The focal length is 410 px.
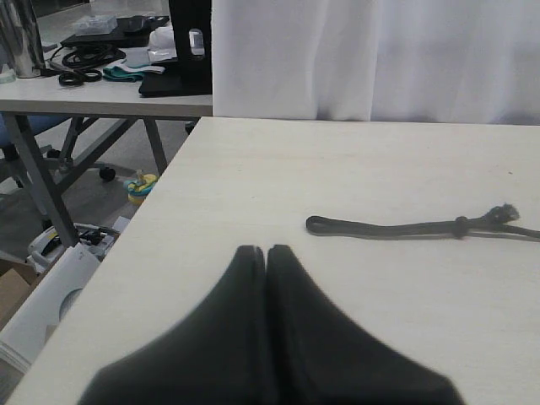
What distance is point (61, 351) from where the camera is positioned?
12.60 inches

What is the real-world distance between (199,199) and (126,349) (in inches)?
8.22

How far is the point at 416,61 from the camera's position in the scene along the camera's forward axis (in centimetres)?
64.0

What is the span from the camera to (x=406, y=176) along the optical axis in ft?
1.745

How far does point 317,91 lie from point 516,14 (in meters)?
0.295

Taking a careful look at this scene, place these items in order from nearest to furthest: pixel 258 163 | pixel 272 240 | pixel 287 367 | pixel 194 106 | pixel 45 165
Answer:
pixel 287 367 < pixel 272 240 < pixel 258 163 < pixel 194 106 < pixel 45 165

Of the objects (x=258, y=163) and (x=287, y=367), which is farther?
(x=258, y=163)

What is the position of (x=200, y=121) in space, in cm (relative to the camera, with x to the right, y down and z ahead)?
(-11.5, -10.7, 70.5)

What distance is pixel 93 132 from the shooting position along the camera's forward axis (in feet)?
4.750

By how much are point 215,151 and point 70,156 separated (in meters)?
0.796

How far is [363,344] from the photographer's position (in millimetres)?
68

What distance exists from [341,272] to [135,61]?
0.786 meters

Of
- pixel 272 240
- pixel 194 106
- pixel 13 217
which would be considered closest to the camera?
pixel 272 240

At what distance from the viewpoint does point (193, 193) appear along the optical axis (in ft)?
1.666

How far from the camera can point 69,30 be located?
135.9 cm

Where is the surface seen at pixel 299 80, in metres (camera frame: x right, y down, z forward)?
(0.049, -0.165, 0.664)

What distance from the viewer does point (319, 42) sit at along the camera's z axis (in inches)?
24.69

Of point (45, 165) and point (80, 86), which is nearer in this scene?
point (80, 86)

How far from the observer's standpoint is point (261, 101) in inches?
27.30

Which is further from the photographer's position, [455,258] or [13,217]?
[13,217]

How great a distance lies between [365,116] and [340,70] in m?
0.091

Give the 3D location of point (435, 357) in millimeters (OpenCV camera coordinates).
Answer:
(123, 127, 308)

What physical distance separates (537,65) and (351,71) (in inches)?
10.61
